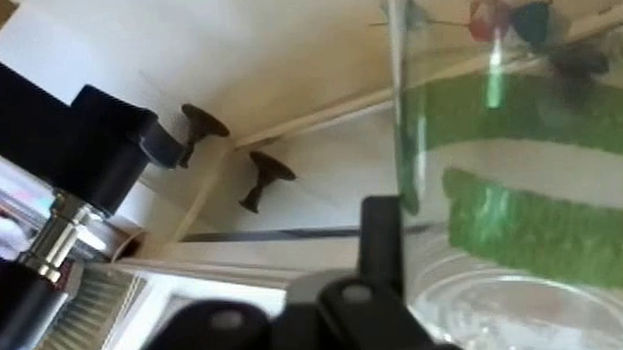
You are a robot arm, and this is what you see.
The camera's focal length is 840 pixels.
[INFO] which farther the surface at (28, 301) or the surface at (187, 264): surface at (187, 264)
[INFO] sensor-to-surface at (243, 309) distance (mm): 121
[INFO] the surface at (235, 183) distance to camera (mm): 1420
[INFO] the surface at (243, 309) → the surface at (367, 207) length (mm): 39
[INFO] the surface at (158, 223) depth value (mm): 1414
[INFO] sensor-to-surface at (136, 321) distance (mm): 1377
